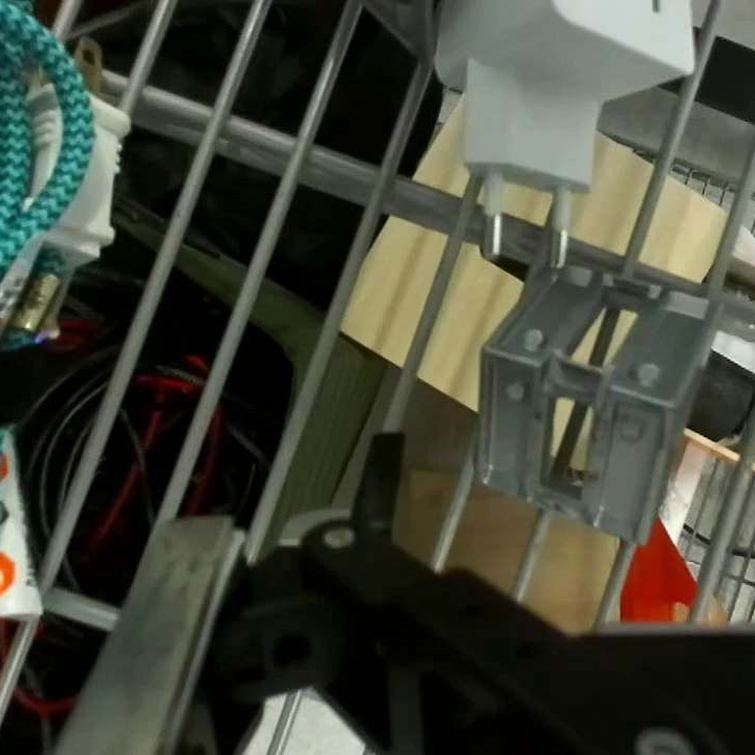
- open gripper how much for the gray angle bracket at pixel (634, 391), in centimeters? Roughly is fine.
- That'd be about 5 cm.
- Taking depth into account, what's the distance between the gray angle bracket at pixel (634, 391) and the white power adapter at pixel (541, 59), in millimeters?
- Roughly 71 mm.
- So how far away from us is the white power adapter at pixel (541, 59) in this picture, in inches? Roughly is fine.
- 6 in or so.
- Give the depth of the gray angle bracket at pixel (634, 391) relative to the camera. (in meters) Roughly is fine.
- 0.16 m, roughly.
